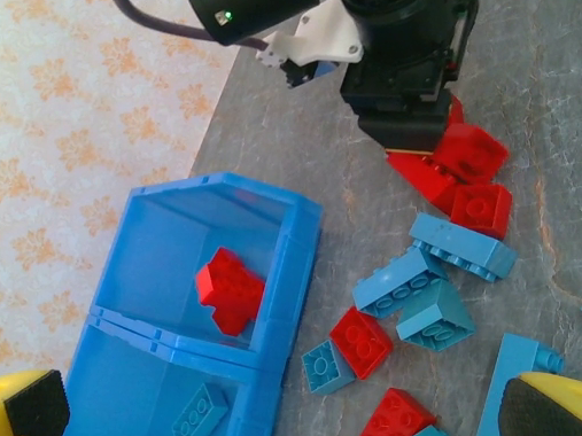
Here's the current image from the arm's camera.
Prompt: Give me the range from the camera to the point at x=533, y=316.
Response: 11.1 in.

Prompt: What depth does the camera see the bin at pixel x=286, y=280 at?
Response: 15.2 in.

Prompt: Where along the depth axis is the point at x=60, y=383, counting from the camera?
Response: 3.5 in.

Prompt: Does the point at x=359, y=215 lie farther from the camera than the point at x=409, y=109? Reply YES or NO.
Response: YES.

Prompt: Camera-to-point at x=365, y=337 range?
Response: 13.3 in.

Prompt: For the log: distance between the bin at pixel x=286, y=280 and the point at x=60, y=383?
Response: 11.8 in.

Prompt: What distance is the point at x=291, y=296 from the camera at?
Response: 15.3 in.

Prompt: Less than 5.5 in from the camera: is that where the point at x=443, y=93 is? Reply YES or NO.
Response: NO.

